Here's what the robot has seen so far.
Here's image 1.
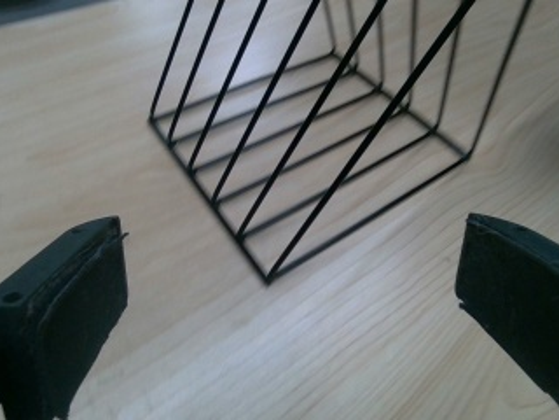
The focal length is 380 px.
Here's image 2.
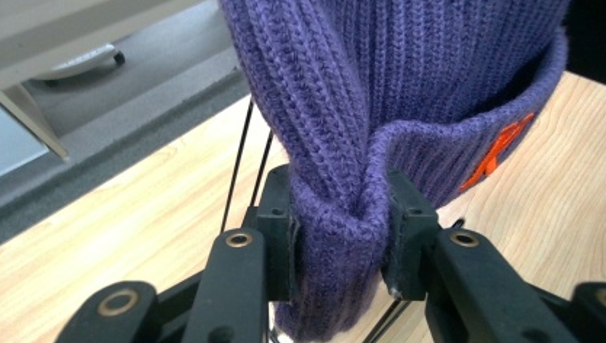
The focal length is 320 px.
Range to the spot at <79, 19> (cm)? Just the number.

104.2

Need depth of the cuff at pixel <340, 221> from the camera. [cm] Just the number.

7.2

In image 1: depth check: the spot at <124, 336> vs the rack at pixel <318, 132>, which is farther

rack at pixel <318, 132>

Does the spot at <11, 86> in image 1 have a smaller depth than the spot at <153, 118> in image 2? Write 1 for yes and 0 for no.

1

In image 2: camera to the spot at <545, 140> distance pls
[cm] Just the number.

39.6

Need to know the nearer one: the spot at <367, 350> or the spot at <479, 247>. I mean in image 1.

spot at <479, 247>

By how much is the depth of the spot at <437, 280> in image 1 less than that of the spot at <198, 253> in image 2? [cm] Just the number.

9.8

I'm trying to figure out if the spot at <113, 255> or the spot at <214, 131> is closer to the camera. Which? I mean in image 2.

spot at <113, 255>

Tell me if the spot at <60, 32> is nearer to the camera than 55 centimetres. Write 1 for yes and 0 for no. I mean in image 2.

0

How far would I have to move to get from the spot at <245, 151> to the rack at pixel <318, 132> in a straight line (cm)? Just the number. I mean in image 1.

6.2

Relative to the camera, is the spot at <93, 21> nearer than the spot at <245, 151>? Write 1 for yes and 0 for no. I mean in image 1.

0

